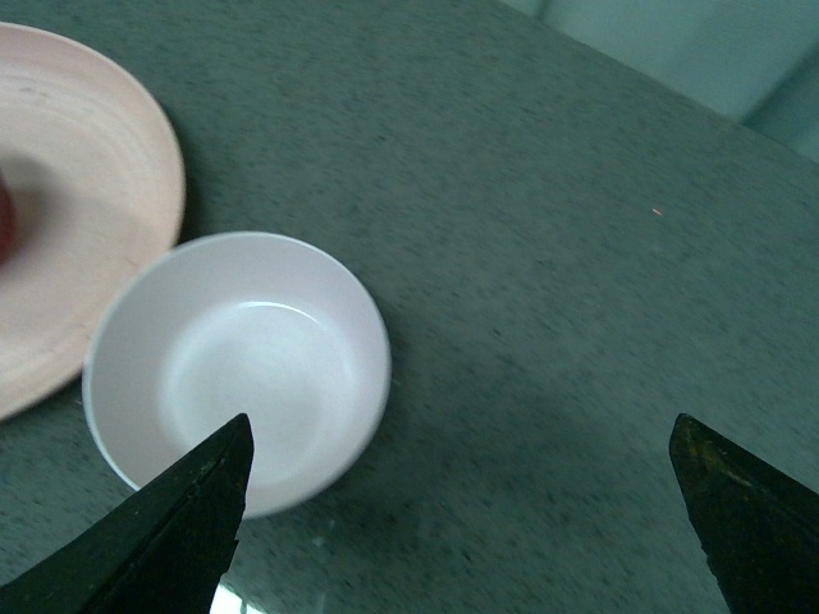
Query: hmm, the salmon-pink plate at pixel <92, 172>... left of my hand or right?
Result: Left
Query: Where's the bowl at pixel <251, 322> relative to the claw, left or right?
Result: Left
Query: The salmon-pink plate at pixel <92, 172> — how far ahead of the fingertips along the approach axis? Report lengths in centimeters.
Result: 20.7 cm
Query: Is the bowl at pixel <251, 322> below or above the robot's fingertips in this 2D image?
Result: Above
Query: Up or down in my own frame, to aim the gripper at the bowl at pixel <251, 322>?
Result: Down
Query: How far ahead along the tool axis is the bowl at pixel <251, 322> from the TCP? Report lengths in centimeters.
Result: 14.0 cm
